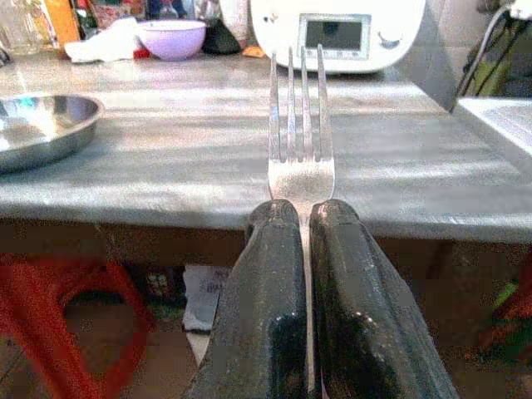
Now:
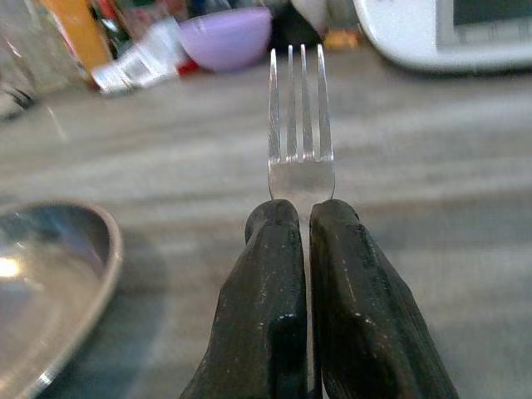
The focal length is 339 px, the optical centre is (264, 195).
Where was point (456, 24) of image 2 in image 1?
[307, 46]
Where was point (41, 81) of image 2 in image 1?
[16, 47]
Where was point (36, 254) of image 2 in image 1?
[56, 114]
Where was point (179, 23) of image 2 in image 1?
[138, 22]
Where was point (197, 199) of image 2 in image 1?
[144, 110]
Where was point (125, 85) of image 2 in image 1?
[90, 58]
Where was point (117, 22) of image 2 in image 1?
[89, 13]
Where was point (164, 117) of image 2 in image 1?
[123, 79]
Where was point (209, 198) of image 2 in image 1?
[151, 110]
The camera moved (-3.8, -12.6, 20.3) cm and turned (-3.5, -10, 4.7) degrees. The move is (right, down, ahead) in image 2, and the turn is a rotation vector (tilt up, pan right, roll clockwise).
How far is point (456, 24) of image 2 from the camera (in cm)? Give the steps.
In image 1: (307, 46)
Lens distortion: small
Corrected for the turn = (307, 46) rotated by (3.5, 10, -4.7) degrees = (357, 9)
Disparity in x = 357 − 456 = -99 px
Pixels from centre = 357 − 264 = 93 px
Depth = (focal length × move right − pixels from centre × move ahead) / disparity = (339 × (-3.8) − 93 × 20.3) / (-99) = (-1288.2 − 1887.9) / (-99) = -3176.1 / (-99) = 32.1 cm
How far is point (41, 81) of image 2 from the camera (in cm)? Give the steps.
In image 1: (16, 47)
Lens distortion: small
Corrected for the turn = (16, 47) rotated by (3.5, 10, -4.7) degrees = (82, 56)
Disparity in x = 82 − 41 = 41 px
Pixels from centre = 82 − 264 = -182 px
Depth = (focal length × move right − pixels from centre × move ahead) / disparity = (339 × (-3.8) − (-182) × 20.3) / 41 = (-1288.2 − (-3694.6)) / 41 = 2406.4 / 41 = 58.7 cm
